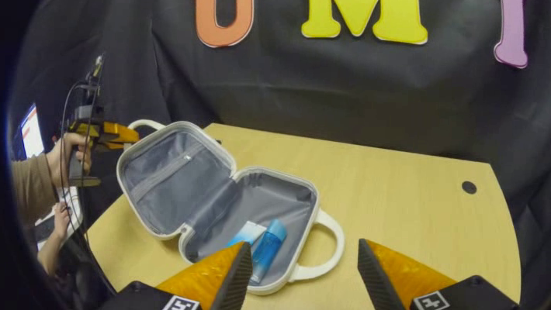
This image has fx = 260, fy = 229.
In this image, the depth of the point at (170, 230) is roughly 453 mm.
Between the point at (396, 246) and the point at (411, 121), the object deeper in the scene is the point at (411, 121).
The range from the camera to the point at (213, 98) is 1005 mm.
From the lens, the point at (169, 289) is about 92 mm away.
The direct distance between the point at (345, 297) and the point at (170, 230) works out to 368 mm.
The real-world distance between the point at (271, 98) and the point at (169, 289) is approximately 816 mm.
The point at (345, 297) has a depth from the camera of 350 mm.
